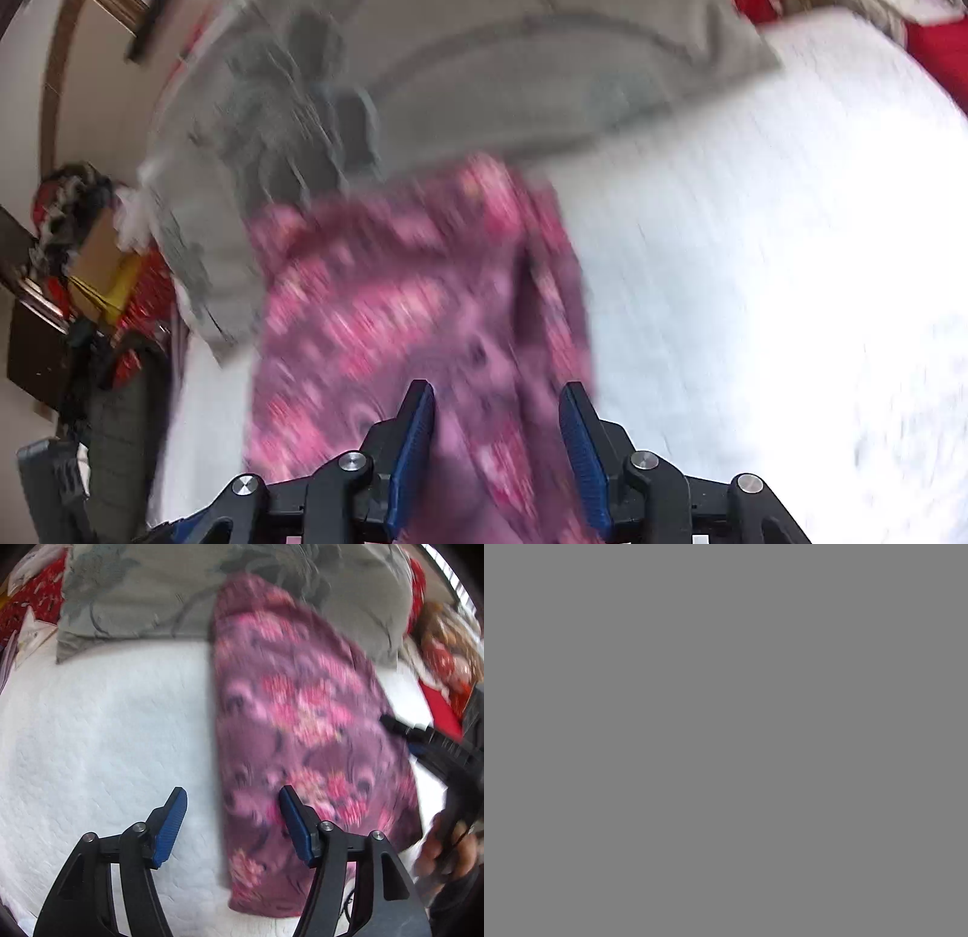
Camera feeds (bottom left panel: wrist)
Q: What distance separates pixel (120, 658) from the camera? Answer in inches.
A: 7.2 inches.
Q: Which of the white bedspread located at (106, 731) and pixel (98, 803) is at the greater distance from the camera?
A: The white bedspread located at (106, 731).
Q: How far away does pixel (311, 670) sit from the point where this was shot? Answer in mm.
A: 170 millimeters.
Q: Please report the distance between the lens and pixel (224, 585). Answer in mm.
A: 180 millimeters.
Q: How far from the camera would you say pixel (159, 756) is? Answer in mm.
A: 149 millimeters.
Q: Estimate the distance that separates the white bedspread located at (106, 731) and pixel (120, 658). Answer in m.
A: 0.103 meters.
